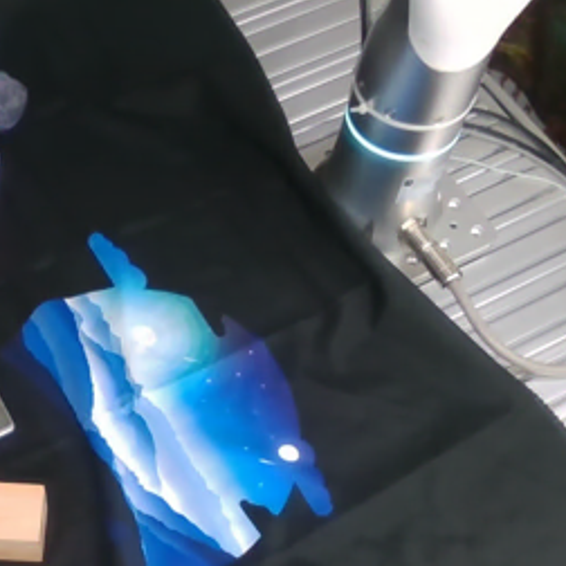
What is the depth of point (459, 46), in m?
0.948
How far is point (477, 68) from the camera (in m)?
0.990
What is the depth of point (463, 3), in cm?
89.9
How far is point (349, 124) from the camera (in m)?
1.104
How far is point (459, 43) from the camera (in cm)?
94.5
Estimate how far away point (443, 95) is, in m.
1.005
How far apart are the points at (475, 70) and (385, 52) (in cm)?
8.7
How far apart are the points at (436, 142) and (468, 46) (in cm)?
13.2
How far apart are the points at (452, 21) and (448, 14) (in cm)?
1.1
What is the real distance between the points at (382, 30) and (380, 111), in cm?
8.3
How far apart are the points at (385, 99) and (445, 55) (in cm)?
8.5
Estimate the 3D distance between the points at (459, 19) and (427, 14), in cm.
3.0
